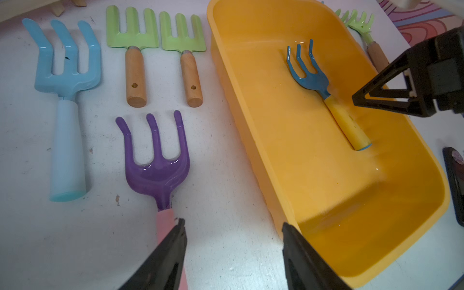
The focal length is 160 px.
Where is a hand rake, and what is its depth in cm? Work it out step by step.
Position in the image: (71, 82)
Edges: (59, 21), (85, 192)
Span in pixels = √((85 − 59)² + (192 − 21)²) = 173 px
Physical span ≈ 19.9 cm
Distance from the camera = focal length × physical span / span in pixels = 160 × 19.9 / 173 = 18.4 cm
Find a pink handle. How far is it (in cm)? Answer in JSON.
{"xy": [165, 215], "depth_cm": 16.7}
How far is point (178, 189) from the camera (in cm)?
19.3
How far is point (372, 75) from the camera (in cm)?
26.4
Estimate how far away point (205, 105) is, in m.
0.240
